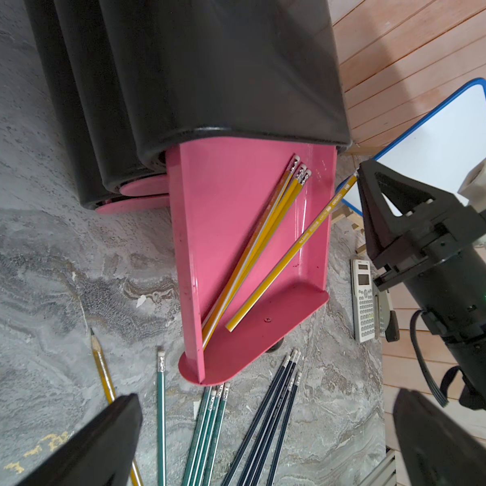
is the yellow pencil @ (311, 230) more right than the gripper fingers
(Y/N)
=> Y
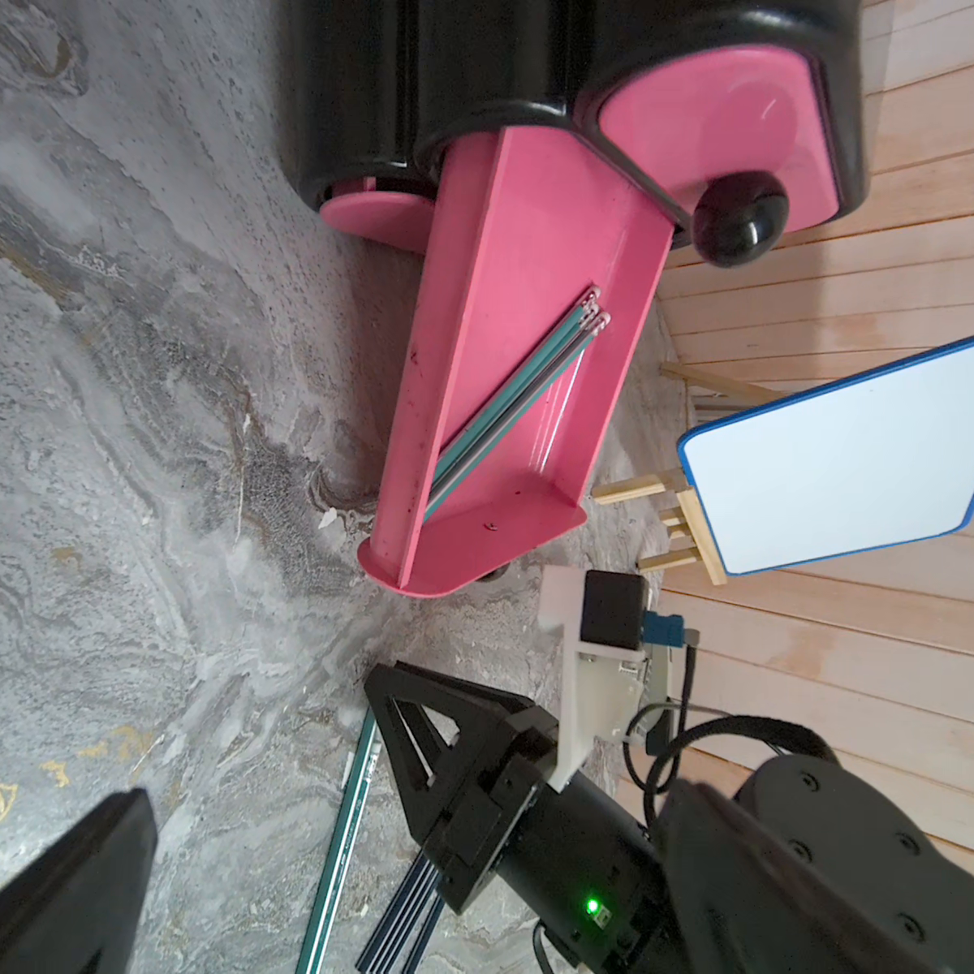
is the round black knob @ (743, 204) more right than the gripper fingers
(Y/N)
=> Y
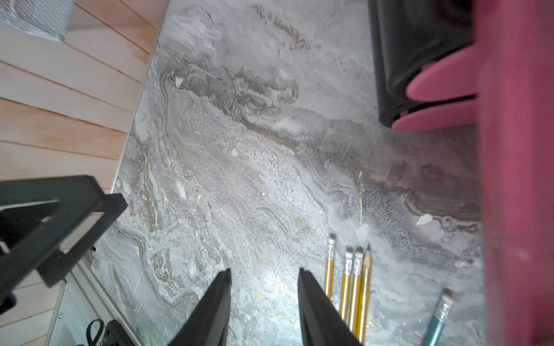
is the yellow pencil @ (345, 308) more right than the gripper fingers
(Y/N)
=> Y
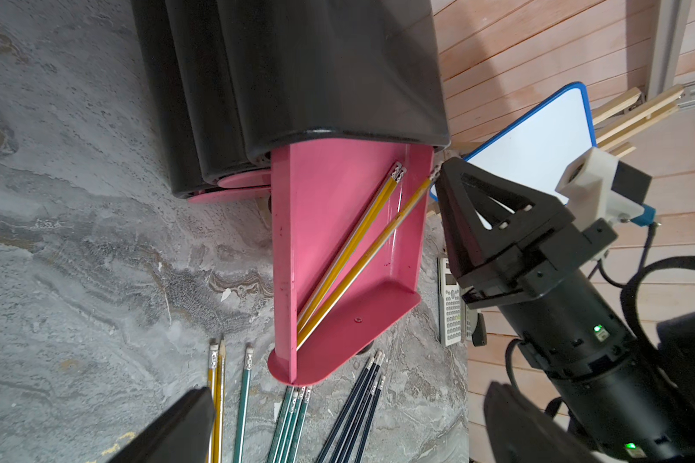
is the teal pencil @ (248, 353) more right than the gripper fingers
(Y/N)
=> N
